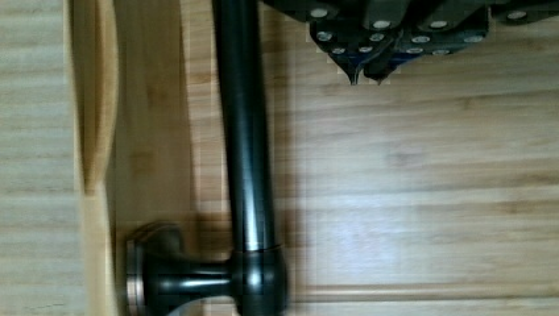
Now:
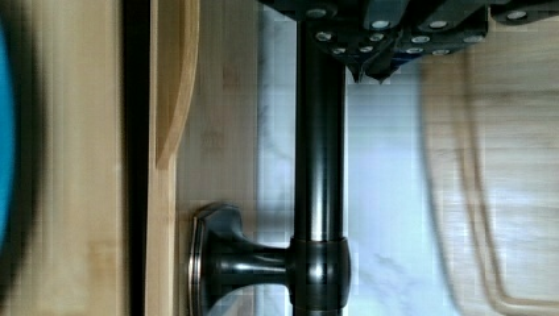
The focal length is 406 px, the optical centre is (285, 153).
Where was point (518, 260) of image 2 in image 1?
hidden
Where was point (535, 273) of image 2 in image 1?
hidden
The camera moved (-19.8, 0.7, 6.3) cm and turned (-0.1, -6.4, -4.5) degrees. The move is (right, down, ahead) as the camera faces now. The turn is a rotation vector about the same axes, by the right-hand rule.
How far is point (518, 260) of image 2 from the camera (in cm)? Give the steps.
Match in image 1: hidden, so can't triangulate
Estimated depth: about 20.1 cm
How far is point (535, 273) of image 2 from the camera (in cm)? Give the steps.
Match in image 1: hidden, so can't triangulate
Estimated depth: about 19.9 cm
